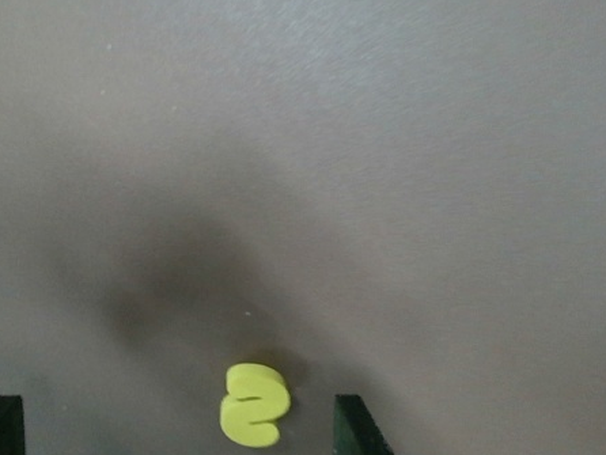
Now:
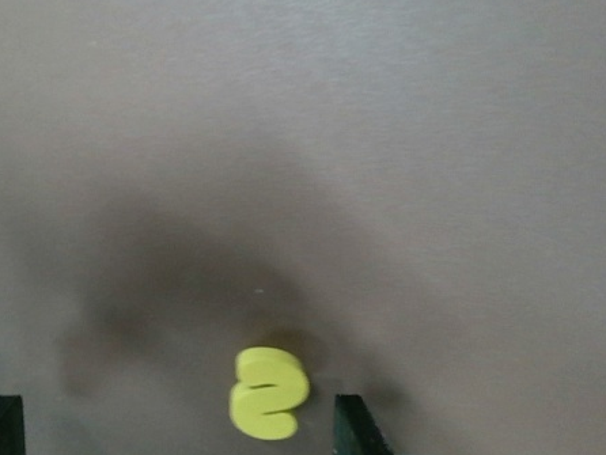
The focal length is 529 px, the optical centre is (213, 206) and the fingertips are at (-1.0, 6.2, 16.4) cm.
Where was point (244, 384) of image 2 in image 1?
[233, 396]
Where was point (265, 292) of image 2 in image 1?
[253, 313]
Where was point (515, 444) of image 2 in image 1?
[482, 443]
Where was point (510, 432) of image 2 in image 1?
[477, 432]
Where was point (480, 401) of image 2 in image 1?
[450, 404]
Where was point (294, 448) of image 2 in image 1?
[276, 454]
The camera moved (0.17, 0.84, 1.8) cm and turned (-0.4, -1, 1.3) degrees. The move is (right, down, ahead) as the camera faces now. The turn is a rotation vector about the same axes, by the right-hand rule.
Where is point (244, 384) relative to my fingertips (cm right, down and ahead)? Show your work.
Same point in image 1: (233, 396)
Lens distortion: small
With the camera's turn undone = (233, 396) rotated by (0.4, 1, -1.3) degrees = (246, 391)
Disparity in y = 391 − 384 = 7 px, too small to triangulate
Depth ≈ 14.4 cm
Right of the camera = (x − centre x) × depth ÷ focal length = (244 − 213) × 14.4 ÷ 529 = 0.8 cm
Down from the camera = (y − centre y) × depth ÷ focal length = (384 − 206) × 14.4 ÷ 529 = 4.8 cm
From the fingertips = (right, down, depth) − fingertips = (0.8, 4.8, 14.4) − (-1.0, 6.2, 16.4) = (1.8, -1.4, -2.0) cm
Is that point where the fingertips would close? maybe
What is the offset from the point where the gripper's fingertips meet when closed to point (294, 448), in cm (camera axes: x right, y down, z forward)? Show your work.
Same point in image 1: (276, 454)
Lens distortion: small
With the camera's turn undone = (276, 454) rotated by (0.4, 1, -1.3) degrees = (291, 448)
Disparity in x = 291 − 294 = -3 px, too small to triangulate
Depth ≈ 15.5 cm
Right of the camera = (x − centre x) × depth ÷ focal length = (294 − 213) × 15.5 ÷ 529 = 2.4 cm
Down from the camera = (y − centre y) × depth ÷ focal length = (448 − 206) × 15.5 ÷ 529 = 7.1 cm
From the fingertips = (right, down, depth) − fingertips = (2.4, 7.1, 15.5) − (-1.0, 6.2, 16.4) = (3.4, 0.9, -0.9) cm
Is that point where the fingertips would close? maybe
